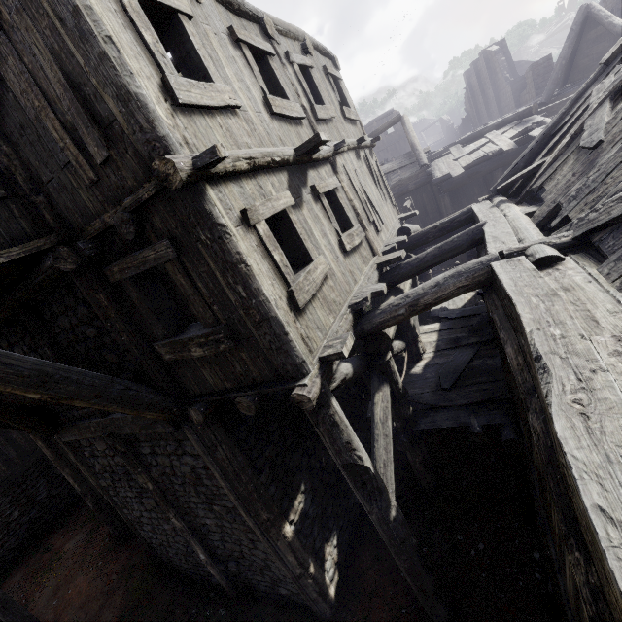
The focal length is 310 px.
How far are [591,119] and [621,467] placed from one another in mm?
6295

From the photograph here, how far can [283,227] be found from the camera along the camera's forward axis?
4.83 metres

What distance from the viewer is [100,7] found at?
302 centimetres

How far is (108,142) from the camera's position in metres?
3.36

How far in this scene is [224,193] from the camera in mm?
3648

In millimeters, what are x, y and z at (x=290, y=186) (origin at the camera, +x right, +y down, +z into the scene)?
(-344, -2056, 5121)

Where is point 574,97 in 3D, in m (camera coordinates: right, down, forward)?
(5.50, -4.45, 6.48)

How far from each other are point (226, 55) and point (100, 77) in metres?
2.51

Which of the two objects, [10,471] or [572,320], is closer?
[572,320]

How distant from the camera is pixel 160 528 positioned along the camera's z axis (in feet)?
24.5

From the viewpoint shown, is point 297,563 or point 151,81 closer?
point 151,81

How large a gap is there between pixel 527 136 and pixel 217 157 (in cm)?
1485

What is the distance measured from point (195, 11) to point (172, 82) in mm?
2009

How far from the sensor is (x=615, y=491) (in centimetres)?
150

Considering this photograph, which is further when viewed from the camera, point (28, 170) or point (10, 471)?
point (10, 471)

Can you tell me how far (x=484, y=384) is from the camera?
21.1 ft

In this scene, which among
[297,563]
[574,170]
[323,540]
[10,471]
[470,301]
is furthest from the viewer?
[10,471]

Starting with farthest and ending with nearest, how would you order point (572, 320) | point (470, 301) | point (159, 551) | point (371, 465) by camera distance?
point (470, 301)
point (159, 551)
point (371, 465)
point (572, 320)

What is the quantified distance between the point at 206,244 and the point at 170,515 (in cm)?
630

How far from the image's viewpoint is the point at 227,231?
3438mm

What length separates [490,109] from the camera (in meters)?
33.6

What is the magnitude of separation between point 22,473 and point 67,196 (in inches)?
546

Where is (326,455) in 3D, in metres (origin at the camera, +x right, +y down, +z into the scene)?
(0.35, 3.40, 7.33)
